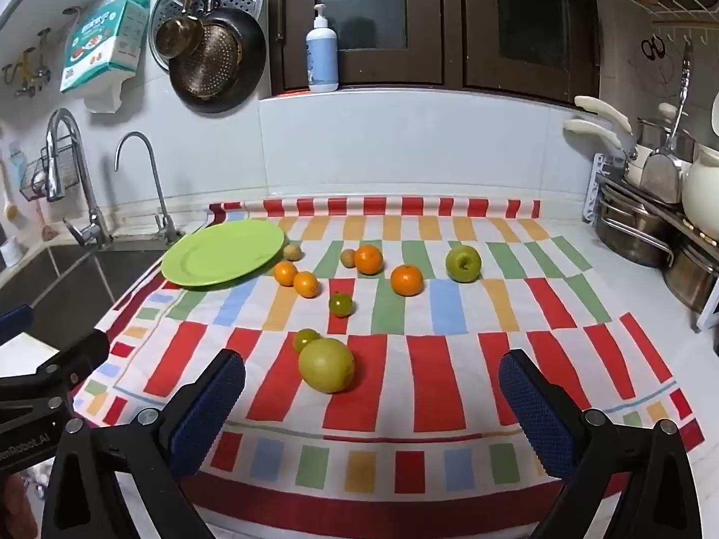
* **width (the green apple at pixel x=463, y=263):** 4.9 cm
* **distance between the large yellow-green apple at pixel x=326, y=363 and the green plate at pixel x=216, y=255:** 34.2 cm
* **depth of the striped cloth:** 27.2 cm
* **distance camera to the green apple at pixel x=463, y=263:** 39.8 cm
